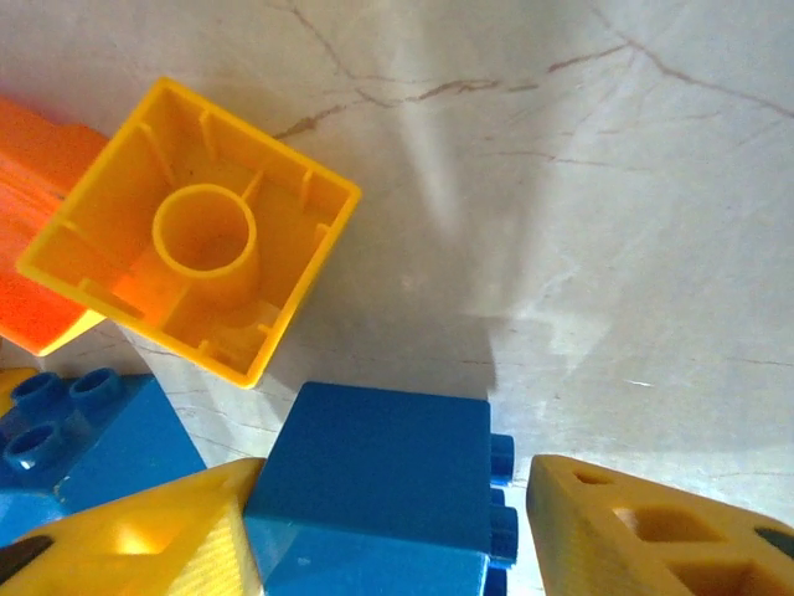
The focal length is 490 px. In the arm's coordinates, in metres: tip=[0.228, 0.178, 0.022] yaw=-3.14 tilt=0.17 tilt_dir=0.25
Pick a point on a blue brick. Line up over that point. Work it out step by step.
Blue brick: pixel (372, 478)
Going straight down, the gripper lands at: (399, 483)
Offset right in the picture ~ -0.003 m
Offset up in the picture ~ 0.012 m
Picture right, in the arm's axes = (cos(yaw), sin(yaw)) = (cos(-3.14), sin(-3.14)) = (-1.000, -0.002)
Picture up, in the arm's axes = (-sin(yaw), cos(yaw)) = (0.002, -1.000)
Move = offset right * picture right + offset up * picture up = -0.003 * (-1.000, -0.002) + 0.012 * (0.002, -1.000) = (0.003, -0.012) m
New position = tip + move = (0.228, 0.178) + (0.003, -0.012) = (0.231, 0.166) m
Distance to move = sqrt(0.003**2 + (-0.012)**2) = 0.012 m
Already lined up (within 0.02 m)? 0.012 < 0.02, so yes
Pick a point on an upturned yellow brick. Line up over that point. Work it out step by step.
Upturned yellow brick: pixel (187, 273)
Going straight down, the gripper lands at: (399, 483)
Offset right in the picture ~ -0.026 m
Offset up in the picture ~ 0.048 m
Picture right, in the arm's axes = (cos(yaw), sin(yaw)) = (cos(-3.14), sin(-3.14)) = (-1.000, -0.002)
Picture up, in the arm's axes = (-sin(yaw), cos(yaw)) = (0.002, -1.000)
Move = offset right * picture right + offset up * picture up = -0.026 * (-1.000, -0.002) + 0.048 * (0.002, -1.000) = (0.026, -0.048) m
New position = tip + move = (0.228, 0.178) + (0.026, -0.048) = (0.254, 0.130) m
Distance to move = sqrt(0.026**2 + (-0.048)**2) = 0.055 m
Already lined up (within 0.02 m)? 0.055 >= 0.02, so no
